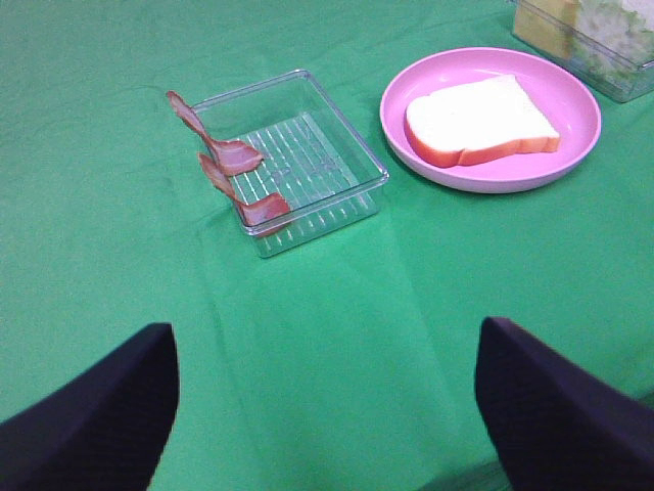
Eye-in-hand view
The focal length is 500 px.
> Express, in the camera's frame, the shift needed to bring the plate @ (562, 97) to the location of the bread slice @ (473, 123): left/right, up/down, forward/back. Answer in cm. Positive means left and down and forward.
[10.0, 3.2, -2.9]
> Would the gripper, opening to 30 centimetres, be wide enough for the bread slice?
yes
